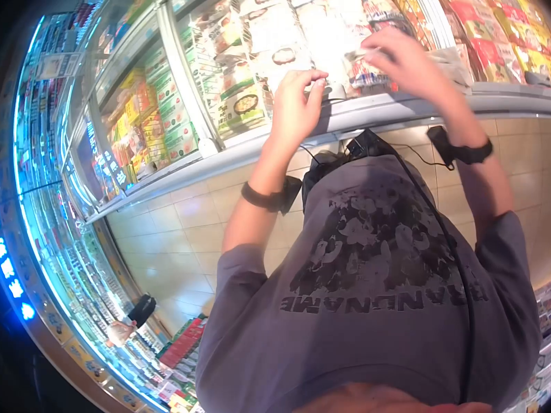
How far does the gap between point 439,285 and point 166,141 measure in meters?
1.258

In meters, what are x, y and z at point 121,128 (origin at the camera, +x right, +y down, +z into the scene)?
(-1.161, -0.583, 1.196)

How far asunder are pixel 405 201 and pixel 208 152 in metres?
0.487

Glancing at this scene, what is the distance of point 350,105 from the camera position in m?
0.373

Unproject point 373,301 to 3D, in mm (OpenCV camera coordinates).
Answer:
(98, 97, 183)

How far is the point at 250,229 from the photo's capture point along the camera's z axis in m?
0.356

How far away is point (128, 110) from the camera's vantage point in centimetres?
104.1

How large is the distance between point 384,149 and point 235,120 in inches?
20.31

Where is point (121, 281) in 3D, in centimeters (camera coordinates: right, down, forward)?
(-343.9, 163.5, 355.6)

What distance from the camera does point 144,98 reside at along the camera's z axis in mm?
935

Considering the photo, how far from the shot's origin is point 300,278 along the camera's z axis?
0.861 ft

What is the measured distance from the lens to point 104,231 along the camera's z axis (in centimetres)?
328.7

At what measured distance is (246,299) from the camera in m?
0.269

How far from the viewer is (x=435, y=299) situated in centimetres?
14.5

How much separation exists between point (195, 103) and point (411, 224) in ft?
1.803

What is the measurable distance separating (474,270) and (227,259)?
1.173 feet

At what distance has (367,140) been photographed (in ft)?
1.957
